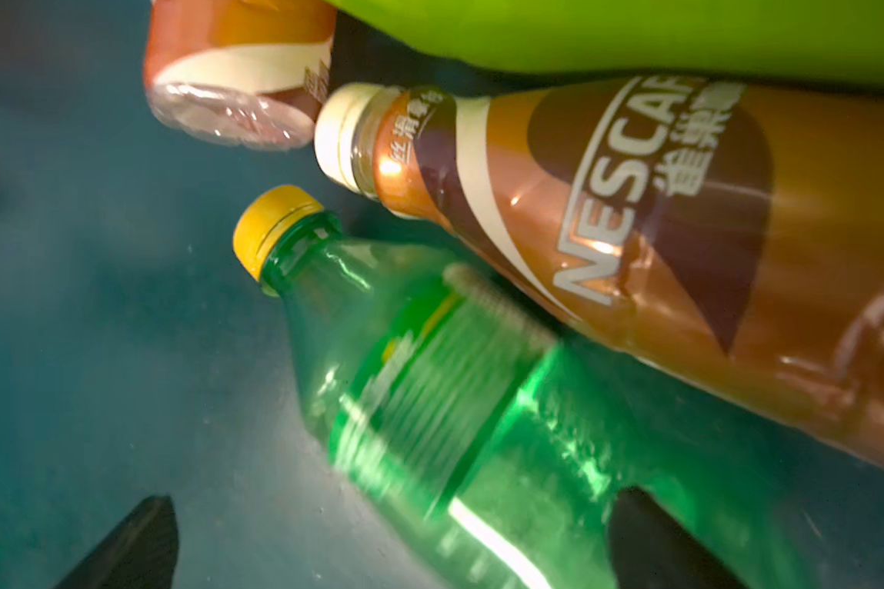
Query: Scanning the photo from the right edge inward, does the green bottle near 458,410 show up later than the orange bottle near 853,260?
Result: Yes
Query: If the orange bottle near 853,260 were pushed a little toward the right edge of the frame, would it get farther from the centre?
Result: Yes
